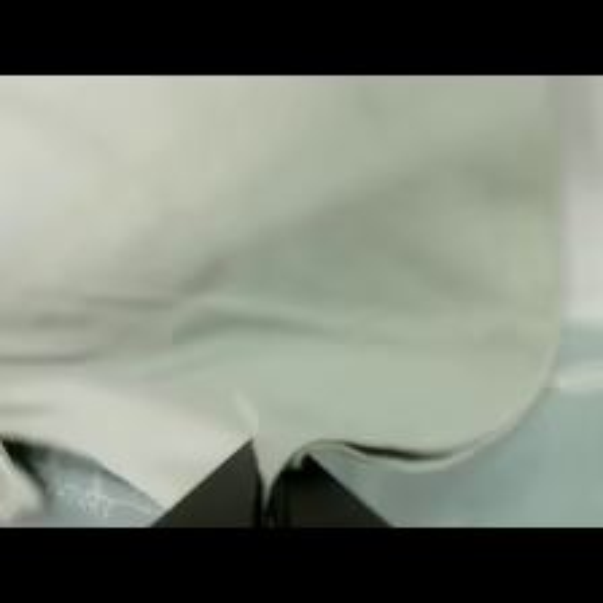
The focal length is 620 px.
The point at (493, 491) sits 27cm from the camera.
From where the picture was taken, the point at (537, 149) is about 21cm away.
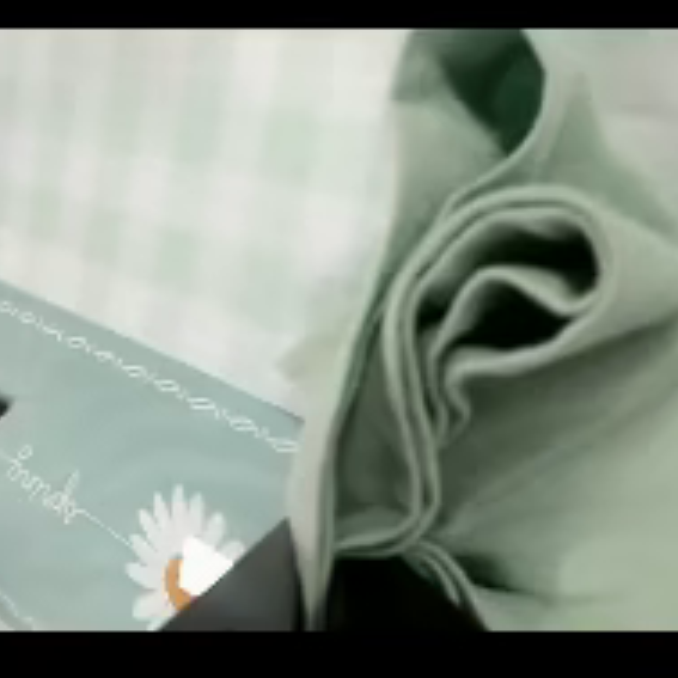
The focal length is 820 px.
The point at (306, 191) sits 46cm from the camera.
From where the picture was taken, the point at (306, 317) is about 46cm away.
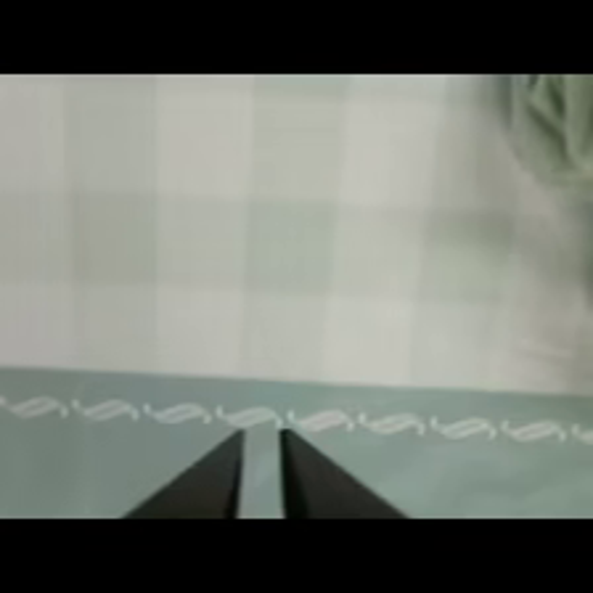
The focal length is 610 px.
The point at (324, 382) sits 31cm from the camera.
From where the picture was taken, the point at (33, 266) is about 29cm away.
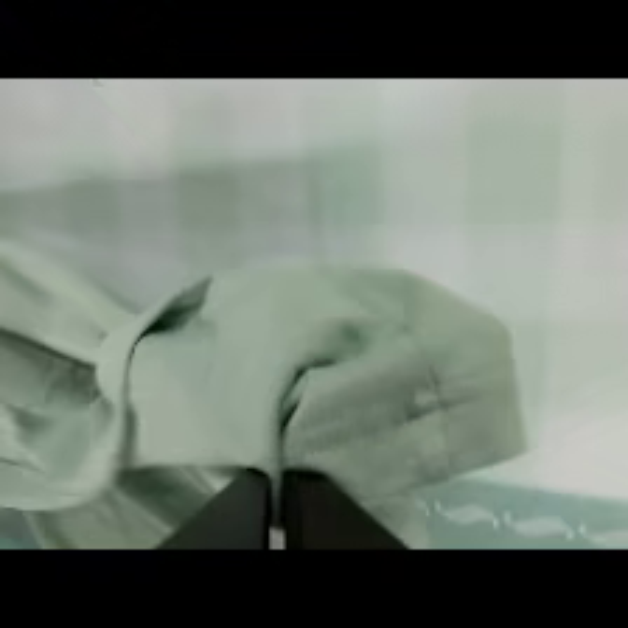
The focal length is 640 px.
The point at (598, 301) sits 30cm from the camera.
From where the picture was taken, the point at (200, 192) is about 37cm away.
